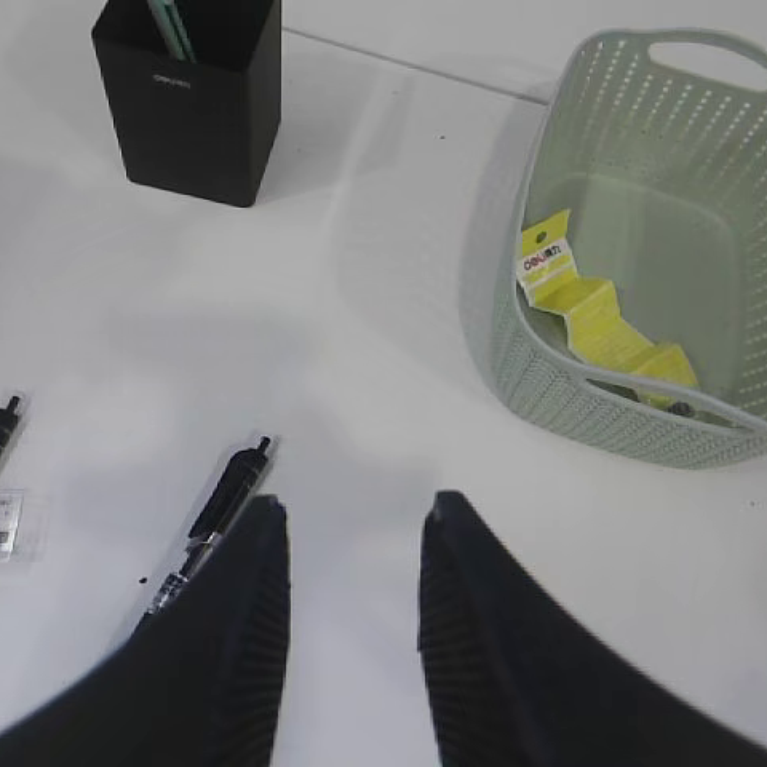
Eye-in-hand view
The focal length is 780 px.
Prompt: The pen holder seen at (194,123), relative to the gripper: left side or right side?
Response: Left.

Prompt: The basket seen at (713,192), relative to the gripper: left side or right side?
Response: Right.

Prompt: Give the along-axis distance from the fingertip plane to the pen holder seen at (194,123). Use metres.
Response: 0.308 m.

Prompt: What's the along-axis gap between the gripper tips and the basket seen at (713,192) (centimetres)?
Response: 35.5 cm.

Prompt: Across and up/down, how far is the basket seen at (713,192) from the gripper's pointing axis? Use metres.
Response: Right: 0.219 m, down: 0.033 m.

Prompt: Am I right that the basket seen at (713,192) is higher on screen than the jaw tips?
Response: Yes.

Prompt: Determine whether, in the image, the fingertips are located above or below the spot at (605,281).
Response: Below.

